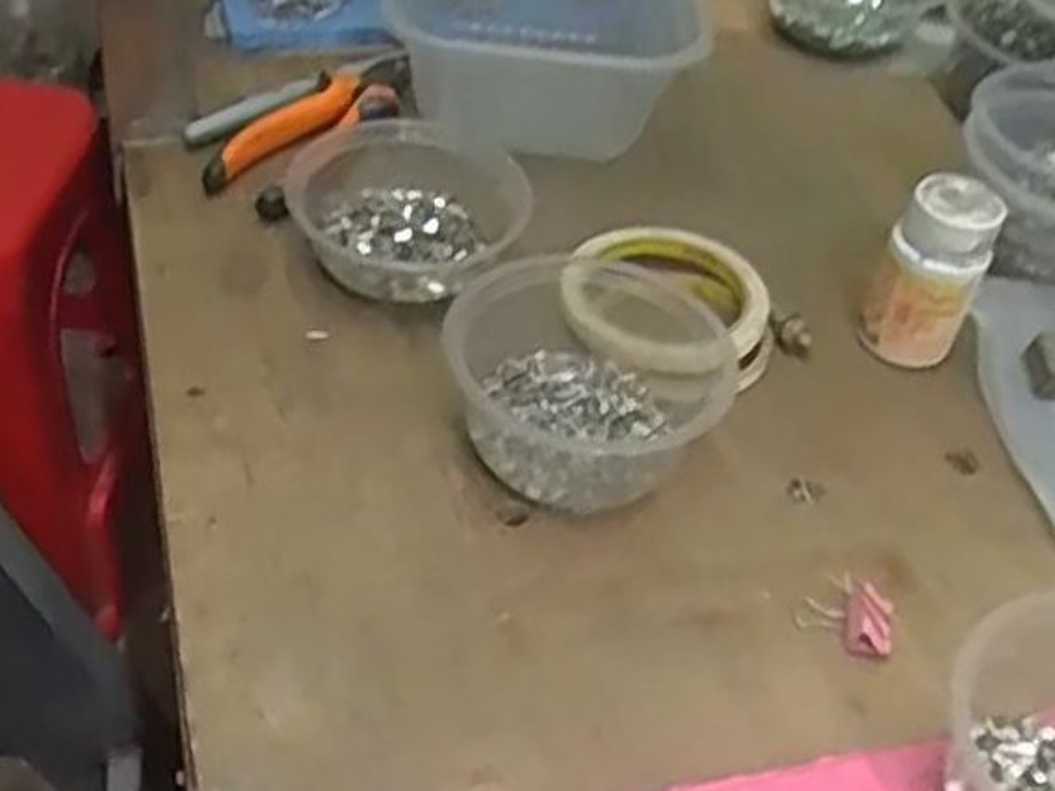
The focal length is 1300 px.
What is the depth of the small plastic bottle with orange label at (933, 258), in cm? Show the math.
Endpoints: (973, 176), (889, 364)
Physical span: about 9.4 cm
Span in the image = sqrt((973 - 889)^2 + (364 - 176)^2) = 206 px
Depth = focal length * physical span / span in the image = 1300 * 9.4 / 206 = 59.3 cm
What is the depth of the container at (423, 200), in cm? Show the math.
Endpoints: (286, 209), (532, 209)
Physical span: about 12.0 cm
Span in the image = 532 - 286 = 246 px
Depth = focal length * physical span / span in the image = 1300 * 12.0 / 246 = 63.4 cm
